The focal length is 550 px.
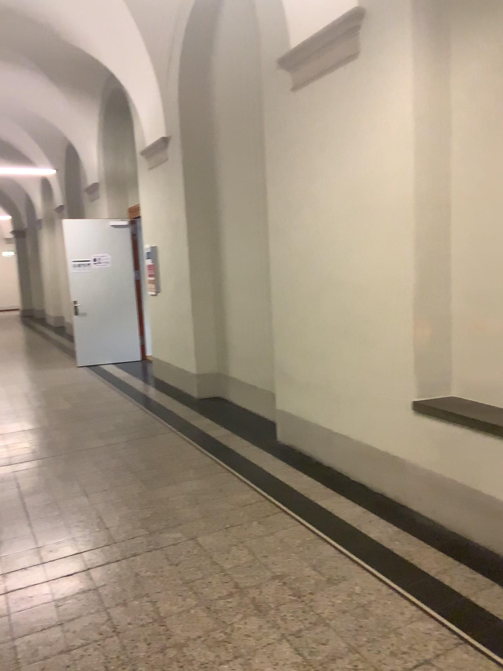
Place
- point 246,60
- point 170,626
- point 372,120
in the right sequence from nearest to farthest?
point 170,626 → point 372,120 → point 246,60

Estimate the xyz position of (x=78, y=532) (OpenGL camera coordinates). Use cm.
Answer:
(-102, -121, -330)

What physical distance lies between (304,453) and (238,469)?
0.58 meters

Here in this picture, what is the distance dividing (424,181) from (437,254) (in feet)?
1.41

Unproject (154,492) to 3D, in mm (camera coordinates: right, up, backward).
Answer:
(-658, -1130, -3811)

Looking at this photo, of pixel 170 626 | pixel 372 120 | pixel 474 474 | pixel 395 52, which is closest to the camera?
pixel 170 626

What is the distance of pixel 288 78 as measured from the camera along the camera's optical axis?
4133 mm

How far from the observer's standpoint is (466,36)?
9.98 feet

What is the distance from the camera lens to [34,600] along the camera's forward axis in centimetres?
264

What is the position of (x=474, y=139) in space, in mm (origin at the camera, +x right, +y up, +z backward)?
(1229, 1039, -3047)

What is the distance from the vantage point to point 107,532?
3.28m

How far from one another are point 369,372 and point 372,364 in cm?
6

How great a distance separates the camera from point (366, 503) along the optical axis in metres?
3.49

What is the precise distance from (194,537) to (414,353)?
5.46 feet

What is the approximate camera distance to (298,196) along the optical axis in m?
4.20

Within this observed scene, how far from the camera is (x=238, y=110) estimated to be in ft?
16.0

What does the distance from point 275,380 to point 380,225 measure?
6.07 ft

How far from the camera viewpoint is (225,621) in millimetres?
2416

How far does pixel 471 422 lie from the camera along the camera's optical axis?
2945 millimetres

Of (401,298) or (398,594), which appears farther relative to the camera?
(401,298)

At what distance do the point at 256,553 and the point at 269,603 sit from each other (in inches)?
17.5

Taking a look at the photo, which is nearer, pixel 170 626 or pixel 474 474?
pixel 170 626

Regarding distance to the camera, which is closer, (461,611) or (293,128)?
(461,611)
